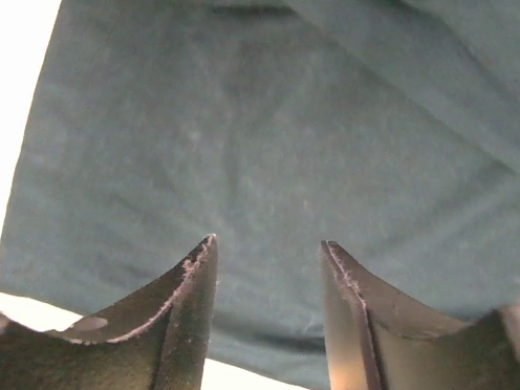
Query: How far does the black cloth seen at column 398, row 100 sit to either side of the jaws in centimeters? Format: JSON Count right as positive.
Result: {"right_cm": 5.4}
Query: Approach-axis distance from fingertips to the black cloth, please. Report lengths in centimeters. Format: JSON
Result: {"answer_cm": 5.9}
